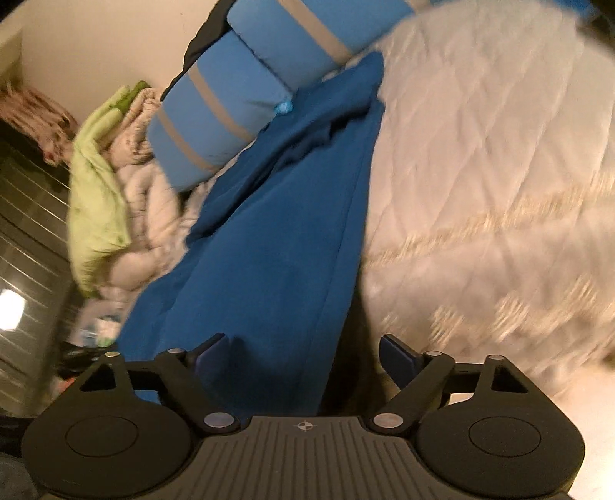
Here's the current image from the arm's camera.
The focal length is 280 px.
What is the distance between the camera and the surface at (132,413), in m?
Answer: 0.052 m.
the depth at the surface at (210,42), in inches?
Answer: Somewhere near 23.0 in.
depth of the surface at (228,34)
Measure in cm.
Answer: About 56.7 cm from the camera.
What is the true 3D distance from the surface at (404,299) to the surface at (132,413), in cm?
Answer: Close to 19.1 cm.
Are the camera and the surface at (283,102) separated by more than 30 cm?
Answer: Yes
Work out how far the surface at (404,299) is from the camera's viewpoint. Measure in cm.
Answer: Its depth is about 20.5 cm.
